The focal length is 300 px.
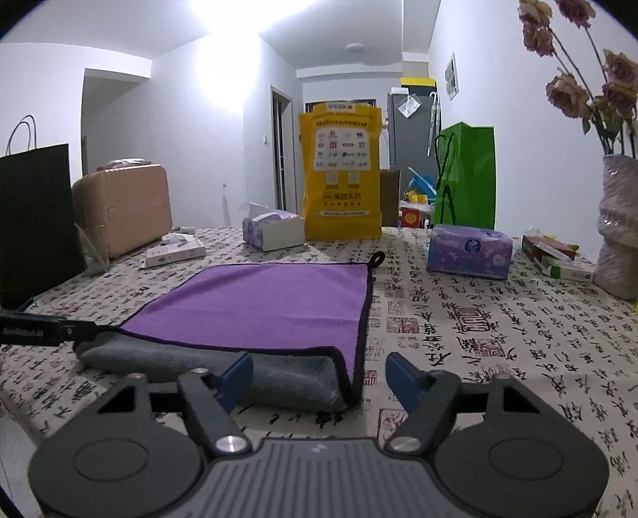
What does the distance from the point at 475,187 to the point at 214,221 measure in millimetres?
2928

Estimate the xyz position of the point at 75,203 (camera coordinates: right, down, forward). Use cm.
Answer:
(-61.1, -21.0, 52.8)

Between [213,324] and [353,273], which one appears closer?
[213,324]

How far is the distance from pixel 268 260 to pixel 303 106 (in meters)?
4.835

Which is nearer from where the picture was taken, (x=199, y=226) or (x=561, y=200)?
(x=561, y=200)

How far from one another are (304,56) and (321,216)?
4.123 meters

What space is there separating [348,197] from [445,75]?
7.567ft

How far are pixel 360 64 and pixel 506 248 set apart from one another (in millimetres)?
4669

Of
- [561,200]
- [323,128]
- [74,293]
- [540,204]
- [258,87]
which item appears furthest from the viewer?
[258,87]

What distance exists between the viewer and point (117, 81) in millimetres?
2337

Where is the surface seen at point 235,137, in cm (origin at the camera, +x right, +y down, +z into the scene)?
(-85.9, -151.8, 264.3)

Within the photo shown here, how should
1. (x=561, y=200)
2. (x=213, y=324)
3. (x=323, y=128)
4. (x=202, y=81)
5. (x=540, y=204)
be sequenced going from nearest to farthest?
(x=213, y=324), (x=323, y=128), (x=561, y=200), (x=540, y=204), (x=202, y=81)

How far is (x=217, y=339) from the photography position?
0.278 meters

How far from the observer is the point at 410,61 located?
2806mm

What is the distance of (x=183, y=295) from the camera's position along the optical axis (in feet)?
1.228

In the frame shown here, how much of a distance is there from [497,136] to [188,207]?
9.856 ft

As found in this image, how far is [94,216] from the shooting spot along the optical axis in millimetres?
538

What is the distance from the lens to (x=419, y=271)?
1.452ft

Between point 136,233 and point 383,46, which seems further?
point 383,46

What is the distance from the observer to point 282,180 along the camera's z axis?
390.3cm

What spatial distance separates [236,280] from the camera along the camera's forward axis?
42.3 cm

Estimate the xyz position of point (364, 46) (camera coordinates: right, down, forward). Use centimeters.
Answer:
(57.0, -315.9, 289.6)

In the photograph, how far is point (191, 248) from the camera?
57.3 centimetres
